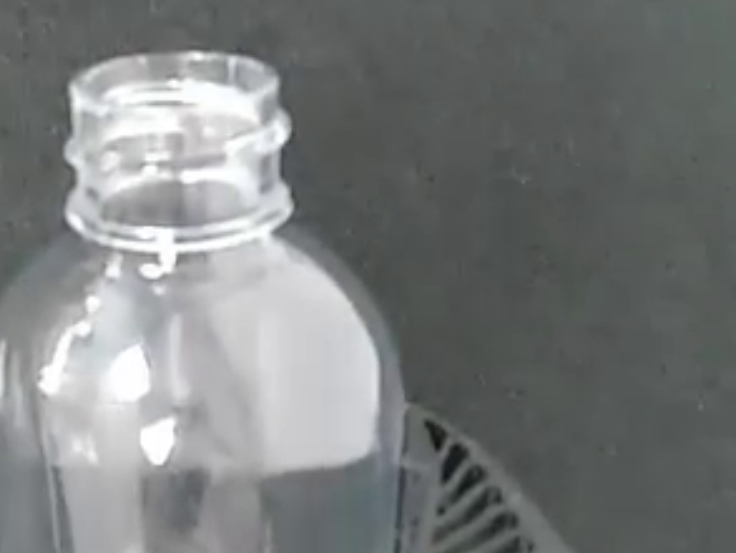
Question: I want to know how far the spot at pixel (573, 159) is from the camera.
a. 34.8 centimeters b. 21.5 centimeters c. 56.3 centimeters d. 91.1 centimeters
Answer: b. 21.5 centimeters

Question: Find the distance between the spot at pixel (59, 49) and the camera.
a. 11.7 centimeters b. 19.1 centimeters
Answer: b. 19.1 centimeters

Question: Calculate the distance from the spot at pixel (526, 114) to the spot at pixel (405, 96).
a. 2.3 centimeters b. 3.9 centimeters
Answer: a. 2.3 centimeters

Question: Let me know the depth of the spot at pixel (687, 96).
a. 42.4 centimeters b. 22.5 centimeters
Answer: b. 22.5 centimeters

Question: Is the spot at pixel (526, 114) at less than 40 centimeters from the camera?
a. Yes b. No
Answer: a. Yes

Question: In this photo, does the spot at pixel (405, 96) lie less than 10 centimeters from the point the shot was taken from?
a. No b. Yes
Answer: a. No

